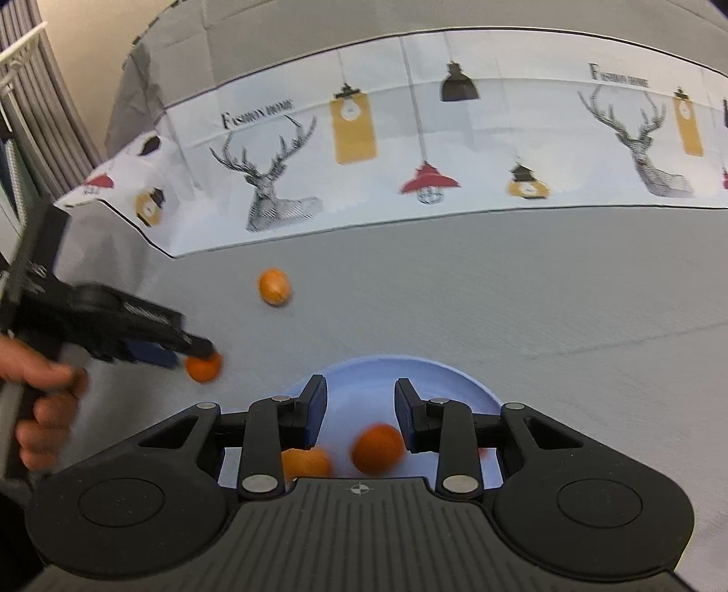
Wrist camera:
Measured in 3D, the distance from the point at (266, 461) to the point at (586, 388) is 24.9 cm.
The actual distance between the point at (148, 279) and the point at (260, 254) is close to 19.4 cm.
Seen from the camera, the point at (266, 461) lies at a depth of 6.6 cm.
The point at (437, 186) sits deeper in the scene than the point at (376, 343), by 13.3 cm.
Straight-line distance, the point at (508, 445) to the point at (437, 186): 41.2 cm.
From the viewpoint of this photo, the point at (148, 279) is 44.8 cm away.
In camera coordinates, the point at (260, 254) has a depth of 43.8 cm.
